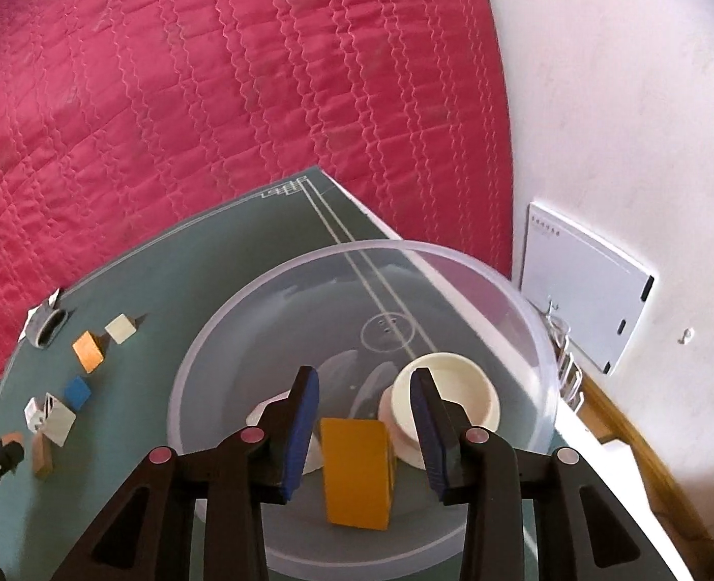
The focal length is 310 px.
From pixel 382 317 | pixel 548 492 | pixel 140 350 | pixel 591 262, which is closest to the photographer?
pixel 548 492

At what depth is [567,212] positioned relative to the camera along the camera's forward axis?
0.62m

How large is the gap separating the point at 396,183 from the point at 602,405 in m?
0.81

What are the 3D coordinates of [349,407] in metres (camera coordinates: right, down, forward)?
(-0.004, 0.069, 0.175)

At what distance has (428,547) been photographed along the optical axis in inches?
3.29

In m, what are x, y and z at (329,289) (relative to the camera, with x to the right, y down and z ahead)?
(-0.022, 0.000, 0.255)

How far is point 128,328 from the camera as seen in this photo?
10.98 inches

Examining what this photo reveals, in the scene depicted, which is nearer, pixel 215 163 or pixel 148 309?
pixel 148 309

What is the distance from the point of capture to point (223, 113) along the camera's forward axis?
0.46 meters

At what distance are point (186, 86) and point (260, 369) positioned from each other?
1.675 ft

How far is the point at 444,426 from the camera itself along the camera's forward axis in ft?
0.26

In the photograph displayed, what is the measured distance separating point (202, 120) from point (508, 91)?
2.287 ft

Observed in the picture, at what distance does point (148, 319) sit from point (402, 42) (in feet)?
2.10

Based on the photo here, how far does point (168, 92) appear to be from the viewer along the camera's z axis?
395 millimetres

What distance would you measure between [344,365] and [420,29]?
25.57 inches

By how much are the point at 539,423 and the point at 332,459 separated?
0.09m

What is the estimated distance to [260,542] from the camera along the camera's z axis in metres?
0.05

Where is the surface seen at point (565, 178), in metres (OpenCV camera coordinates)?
(0.489, -0.263, 0.584)

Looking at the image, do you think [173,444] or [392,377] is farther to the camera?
[392,377]

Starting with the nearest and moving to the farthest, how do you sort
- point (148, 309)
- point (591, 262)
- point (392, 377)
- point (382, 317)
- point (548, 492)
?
point (548, 492) < point (392, 377) < point (382, 317) < point (148, 309) < point (591, 262)

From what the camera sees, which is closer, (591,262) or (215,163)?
(215,163)

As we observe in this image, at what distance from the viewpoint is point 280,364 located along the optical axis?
8.35 inches

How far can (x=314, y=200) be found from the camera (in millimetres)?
428
